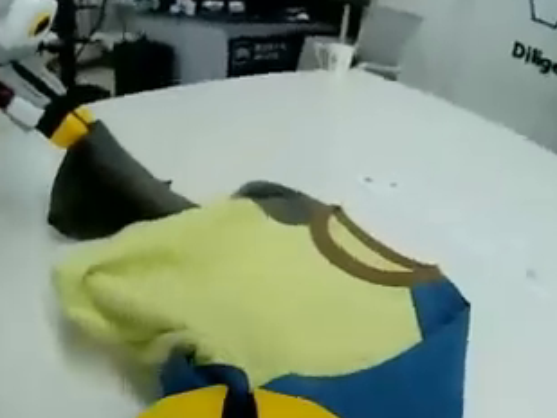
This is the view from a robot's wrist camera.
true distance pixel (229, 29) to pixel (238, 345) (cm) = 215.7
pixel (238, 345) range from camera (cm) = 22.5
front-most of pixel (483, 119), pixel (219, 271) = pixel (219, 271)
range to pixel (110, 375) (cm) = 21.0
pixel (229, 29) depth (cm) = 204.5
